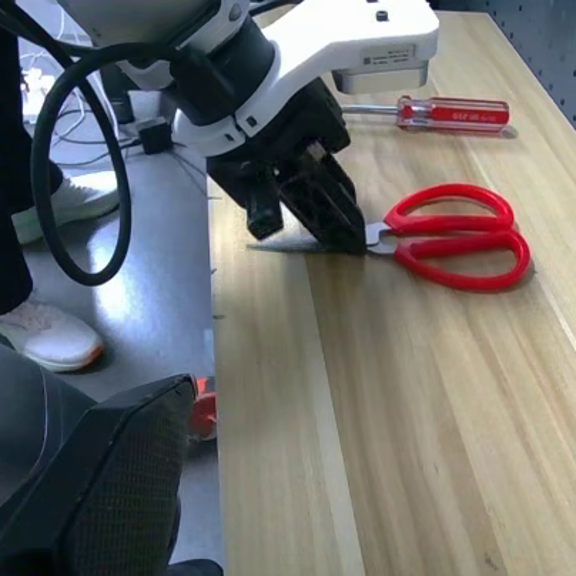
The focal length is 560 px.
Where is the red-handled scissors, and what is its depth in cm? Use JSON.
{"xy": [454, 234], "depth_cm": 34.8}
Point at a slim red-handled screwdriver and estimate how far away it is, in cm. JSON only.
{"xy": [454, 114], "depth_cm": 41.9}
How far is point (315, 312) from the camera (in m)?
0.309
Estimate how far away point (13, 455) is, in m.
0.289
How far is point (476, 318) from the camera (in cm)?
31.2
